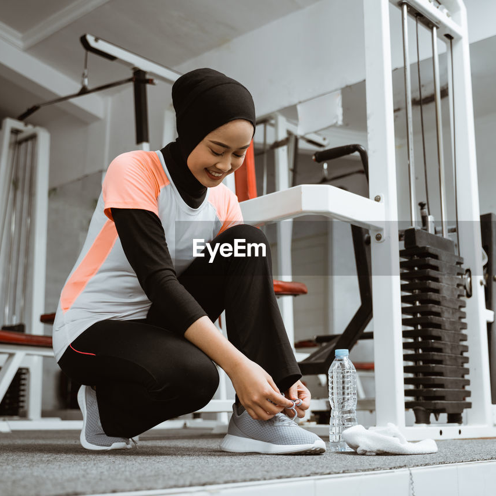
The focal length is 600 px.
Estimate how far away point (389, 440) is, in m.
1.109
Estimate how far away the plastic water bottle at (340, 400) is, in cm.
170.5
